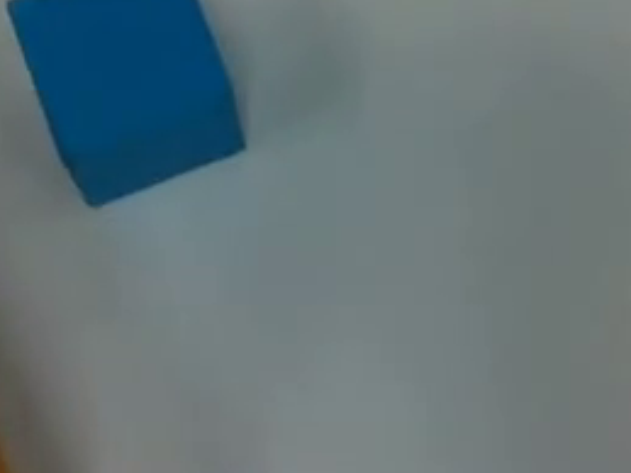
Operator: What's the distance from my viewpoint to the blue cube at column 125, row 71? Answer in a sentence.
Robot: From where the picture was taken, the blue cube at column 125, row 71 is about 39.9 centimeters away.
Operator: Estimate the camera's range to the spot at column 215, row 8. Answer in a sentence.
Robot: The camera is separated from the spot at column 215, row 8 by 45.9 centimeters.
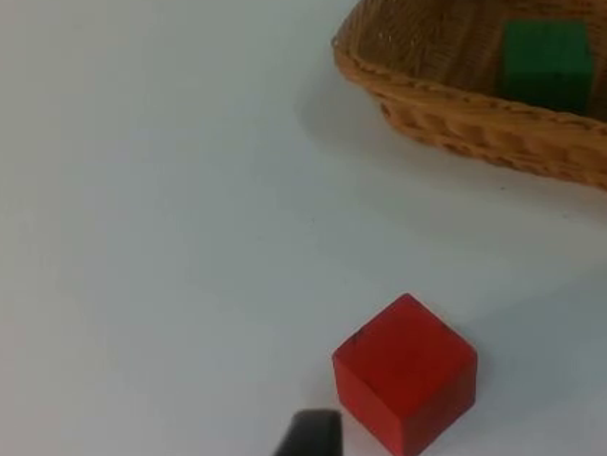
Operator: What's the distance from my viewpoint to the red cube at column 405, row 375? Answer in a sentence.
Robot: From where the picture was taken, the red cube at column 405, row 375 is about 39.5 centimeters away.
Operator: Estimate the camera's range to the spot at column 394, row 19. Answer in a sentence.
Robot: The camera is separated from the spot at column 394, row 19 by 56.4 centimeters.
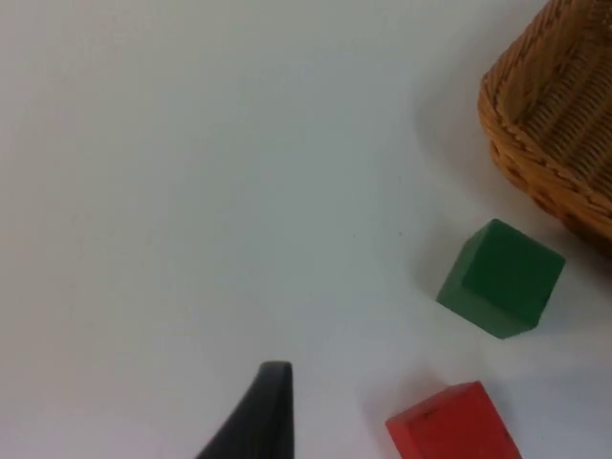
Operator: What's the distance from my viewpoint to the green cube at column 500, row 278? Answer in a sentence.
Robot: From where the picture was taken, the green cube at column 500, row 278 is about 34.2 centimeters away.
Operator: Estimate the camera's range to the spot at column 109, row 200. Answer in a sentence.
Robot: The camera is separated from the spot at column 109, row 200 by 39.1 centimeters.
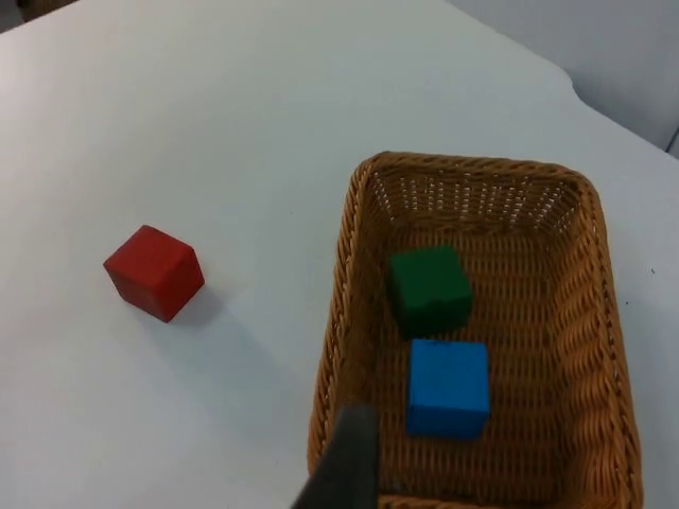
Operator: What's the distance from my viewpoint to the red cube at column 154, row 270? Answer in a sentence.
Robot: From where the picture was taken, the red cube at column 154, row 270 is about 49.5 centimeters away.
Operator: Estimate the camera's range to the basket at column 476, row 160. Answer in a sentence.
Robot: The camera is separated from the basket at column 476, row 160 by 53.2 centimeters.
